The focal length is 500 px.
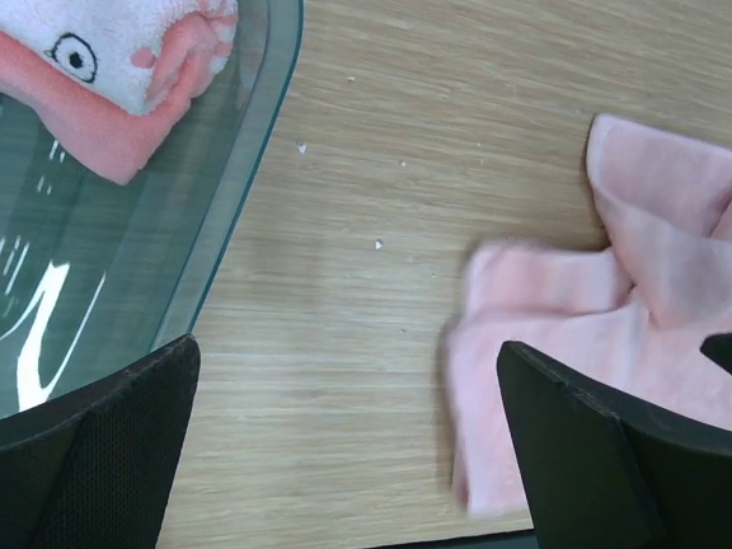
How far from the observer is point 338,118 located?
30.6cm

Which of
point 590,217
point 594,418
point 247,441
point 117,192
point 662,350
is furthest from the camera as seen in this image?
point 662,350

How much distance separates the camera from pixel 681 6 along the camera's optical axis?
0.379 meters

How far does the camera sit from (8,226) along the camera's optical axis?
0.843 ft

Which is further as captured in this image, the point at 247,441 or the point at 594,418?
the point at 247,441

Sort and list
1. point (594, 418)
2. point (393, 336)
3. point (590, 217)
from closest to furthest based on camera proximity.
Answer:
point (594, 418)
point (393, 336)
point (590, 217)

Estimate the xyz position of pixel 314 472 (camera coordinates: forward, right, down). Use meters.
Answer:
(0.325, -0.034, 0.131)

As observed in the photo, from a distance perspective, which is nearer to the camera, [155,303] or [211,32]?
[211,32]

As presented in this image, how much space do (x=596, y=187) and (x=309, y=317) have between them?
0.234 m

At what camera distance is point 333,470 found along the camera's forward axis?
0.329 metres

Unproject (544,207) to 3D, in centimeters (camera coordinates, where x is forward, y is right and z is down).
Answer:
(35.9, 12.8, -4.8)

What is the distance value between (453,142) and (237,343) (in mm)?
189

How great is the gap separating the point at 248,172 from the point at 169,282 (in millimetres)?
78

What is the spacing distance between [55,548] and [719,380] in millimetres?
512

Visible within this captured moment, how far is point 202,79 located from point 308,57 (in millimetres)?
67

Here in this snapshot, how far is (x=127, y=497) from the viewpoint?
3.94 inches

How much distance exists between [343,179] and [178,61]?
0.117 meters

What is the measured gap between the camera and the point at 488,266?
35.0 cm

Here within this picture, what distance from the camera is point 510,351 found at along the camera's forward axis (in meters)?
0.141

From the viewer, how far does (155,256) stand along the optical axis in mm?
281

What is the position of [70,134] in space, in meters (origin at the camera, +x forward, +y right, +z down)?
(0.240, -0.143, -0.068)

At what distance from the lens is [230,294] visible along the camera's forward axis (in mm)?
297

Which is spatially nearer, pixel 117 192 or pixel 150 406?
pixel 150 406
